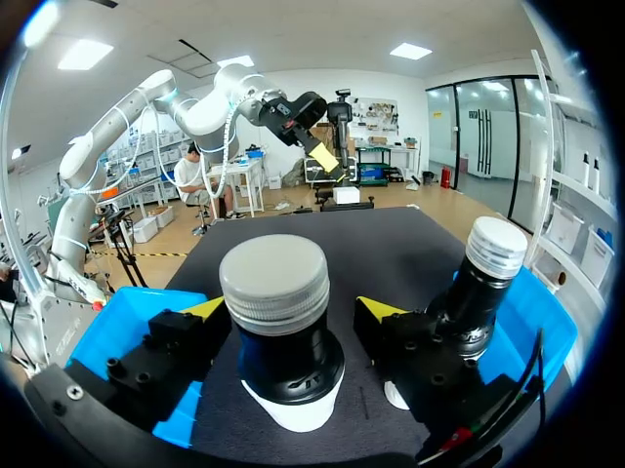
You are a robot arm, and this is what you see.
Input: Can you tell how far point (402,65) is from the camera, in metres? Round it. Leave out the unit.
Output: 2.8
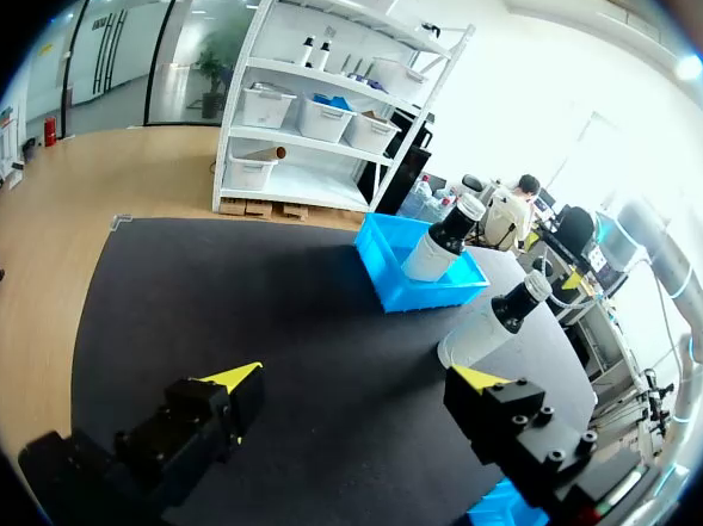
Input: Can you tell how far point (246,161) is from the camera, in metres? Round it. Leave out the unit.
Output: 1.3
